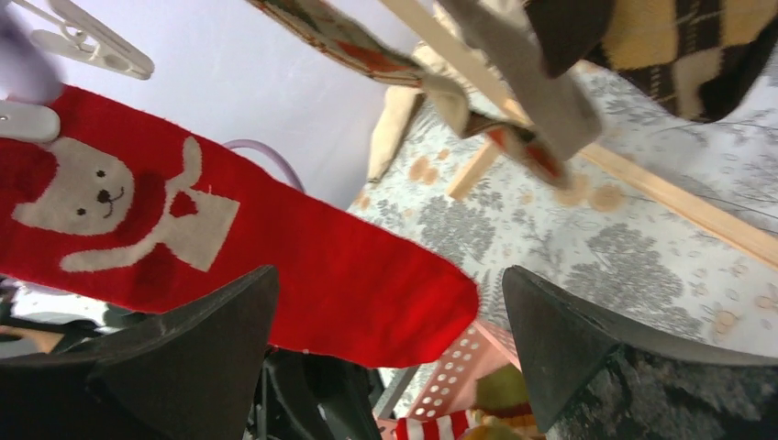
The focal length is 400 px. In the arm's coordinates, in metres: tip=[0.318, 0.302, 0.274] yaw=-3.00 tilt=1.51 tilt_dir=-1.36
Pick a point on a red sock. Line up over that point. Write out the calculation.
Red sock: at (141, 222)
Going straight down, the gripper lands at: (660, 383)
Error right in the picture ≈ -0.085 m
Error up in the picture ≈ 0.033 m
Picture right, in the arm's axes = (cos(yaw), sin(yaw)) = (cos(-3.00), sin(-3.00)) = (-0.990, -0.141)
Picture up, in the arm's axes = (-sin(yaw), cos(yaw)) = (0.141, -0.990)
Move = error right · picture right + error up · picture up = -0.085 · (-0.990, -0.141) + 0.033 · (0.141, -0.990) = (0.089, -0.021) m
Goal = tip + move = (0.318, 0.302) + (0.089, -0.021) = (0.407, 0.281) m
Length of the move = √(0.089² + (-0.021)²) = 0.091 m
Lined up to begin with (within 0.02 m)? 0.091 ≥ 0.02, so no
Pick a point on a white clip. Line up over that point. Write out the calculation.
White clip: at (27, 119)
Going straight down, the gripper lands at: (660, 383)
Error right in the picture ≈ -0.080 m
Error up in the picture ≈ 0.058 m
Picture right, in the arm's axes = (cos(yaw), sin(yaw)) = (cos(-3.00), sin(-3.00)) = (-0.990, -0.141)
Picture up, in the arm's axes = (-sin(yaw), cos(yaw)) = (0.141, -0.990)
Move = error right · picture right + error up · picture up = -0.080 · (-0.990, -0.141) + 0.058 · (0.141, -0.990) = (0.087, -0.046) m
Goal = tip + move = (0.318, 0.302) + (0.087, -0.046) = (0.405, 0.256) m
Length of the move = √(0.087² + (-0.046)²) = 0.098 m
Lined up to begin with (within 0.02 m)? 0.098 ≥ 0.02, so no
